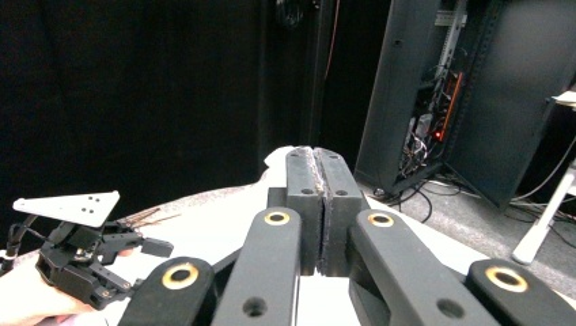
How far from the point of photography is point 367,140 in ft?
5.310

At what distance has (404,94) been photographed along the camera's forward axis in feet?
4.842

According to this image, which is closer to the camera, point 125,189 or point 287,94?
point 125,189

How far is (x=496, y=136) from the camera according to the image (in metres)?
1.541

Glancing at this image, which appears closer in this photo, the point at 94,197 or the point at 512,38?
the point at 94,197

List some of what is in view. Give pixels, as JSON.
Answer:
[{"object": "bag", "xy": [277, 159]}]

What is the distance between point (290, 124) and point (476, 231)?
1134mm

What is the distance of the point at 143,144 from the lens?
1177 millimetres

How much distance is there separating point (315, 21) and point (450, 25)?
90.3 centimetres

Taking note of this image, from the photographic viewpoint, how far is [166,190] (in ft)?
4.324

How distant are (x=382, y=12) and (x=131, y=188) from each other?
129.4 centimetres

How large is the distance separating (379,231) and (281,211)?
2.4cm

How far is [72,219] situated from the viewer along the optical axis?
0.288 meters

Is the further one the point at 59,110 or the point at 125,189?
the point at 125,189

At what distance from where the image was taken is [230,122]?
139.5cm

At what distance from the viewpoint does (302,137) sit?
1658mm

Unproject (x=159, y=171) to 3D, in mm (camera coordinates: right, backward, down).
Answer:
(-546, -1264, 34)

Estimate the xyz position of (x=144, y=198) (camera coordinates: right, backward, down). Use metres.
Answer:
(-0.613, -1.268, 0.152)
